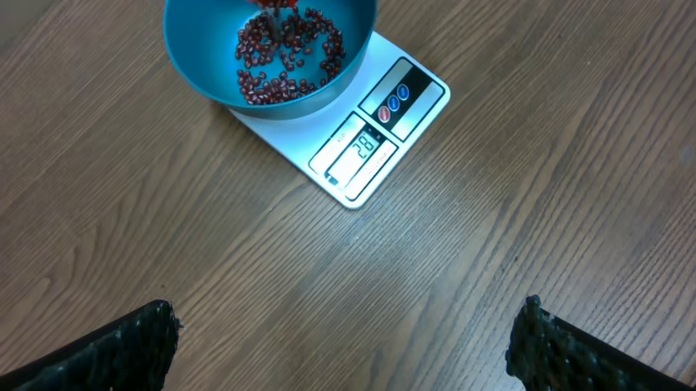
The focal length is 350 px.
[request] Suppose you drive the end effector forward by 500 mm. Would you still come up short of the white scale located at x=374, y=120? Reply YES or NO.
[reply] NO.
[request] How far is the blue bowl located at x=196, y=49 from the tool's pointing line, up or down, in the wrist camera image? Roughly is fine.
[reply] Up: 53 mm.
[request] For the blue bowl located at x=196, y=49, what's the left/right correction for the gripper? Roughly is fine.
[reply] Left: 130 mm.
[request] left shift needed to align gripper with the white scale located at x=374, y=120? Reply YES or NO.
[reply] NO.
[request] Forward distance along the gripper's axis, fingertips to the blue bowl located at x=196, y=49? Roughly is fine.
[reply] 252 mm.
